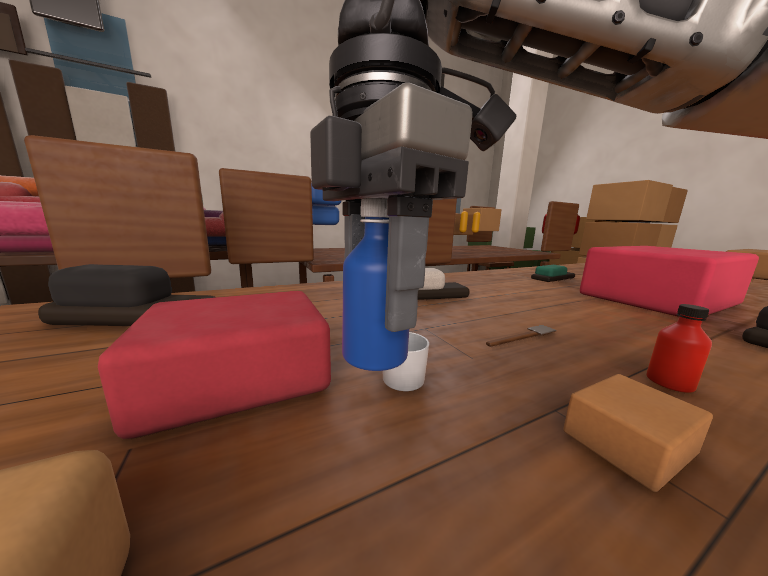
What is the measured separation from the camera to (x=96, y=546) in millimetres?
141

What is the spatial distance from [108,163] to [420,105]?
129.7cm

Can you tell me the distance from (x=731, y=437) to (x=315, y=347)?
1.579 feet

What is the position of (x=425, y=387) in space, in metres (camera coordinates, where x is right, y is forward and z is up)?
(0.058, 0.374, -0.138)

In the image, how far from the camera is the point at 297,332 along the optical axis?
317 millimetres

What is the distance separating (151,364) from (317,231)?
4216 millimetres

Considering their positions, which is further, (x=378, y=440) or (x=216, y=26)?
(x=216, y=26)

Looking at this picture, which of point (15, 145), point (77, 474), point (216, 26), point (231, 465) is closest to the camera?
point (77, 474)

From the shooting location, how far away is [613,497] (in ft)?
0.75

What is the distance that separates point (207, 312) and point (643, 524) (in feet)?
1.57

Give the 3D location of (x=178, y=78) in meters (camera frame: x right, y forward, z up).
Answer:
(-2.411, 3.161, 2.458)

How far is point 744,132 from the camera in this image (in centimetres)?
16.2

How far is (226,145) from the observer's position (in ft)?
11.51

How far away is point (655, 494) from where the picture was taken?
233 millimetres

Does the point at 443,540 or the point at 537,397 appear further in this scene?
the point at 537,397

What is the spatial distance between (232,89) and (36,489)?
4.53 meters

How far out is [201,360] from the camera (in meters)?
0.28

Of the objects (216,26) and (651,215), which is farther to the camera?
(216,26)

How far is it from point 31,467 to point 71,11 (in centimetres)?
465.8

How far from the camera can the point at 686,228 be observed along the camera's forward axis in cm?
316.5

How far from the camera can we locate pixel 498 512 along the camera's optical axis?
21.5cm

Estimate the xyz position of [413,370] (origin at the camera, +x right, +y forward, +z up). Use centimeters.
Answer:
(3.9, 35.4, -10.8)

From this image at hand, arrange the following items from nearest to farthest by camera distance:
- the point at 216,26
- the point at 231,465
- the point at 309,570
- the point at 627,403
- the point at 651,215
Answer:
the point at 309,570
the point at 231,465
the point at 627,403
the point at 651,215
the point at 216,26
